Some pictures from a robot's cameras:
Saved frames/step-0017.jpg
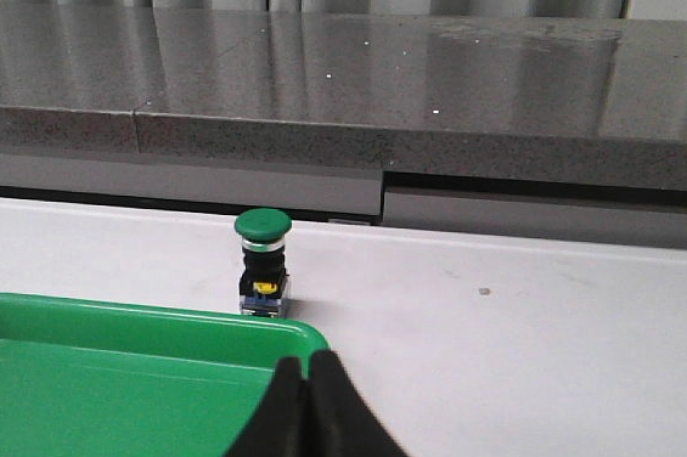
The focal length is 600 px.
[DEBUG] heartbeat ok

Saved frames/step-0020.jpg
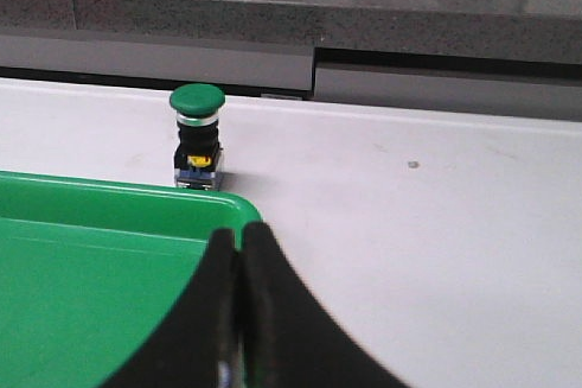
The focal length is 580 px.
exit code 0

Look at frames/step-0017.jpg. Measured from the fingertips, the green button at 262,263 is 283 millimetres away.
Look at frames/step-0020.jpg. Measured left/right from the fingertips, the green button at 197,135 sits 30 millimetres to the left.
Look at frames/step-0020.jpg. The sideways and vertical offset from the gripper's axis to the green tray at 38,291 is 119 millimetres to the left and 148 millimetres down.
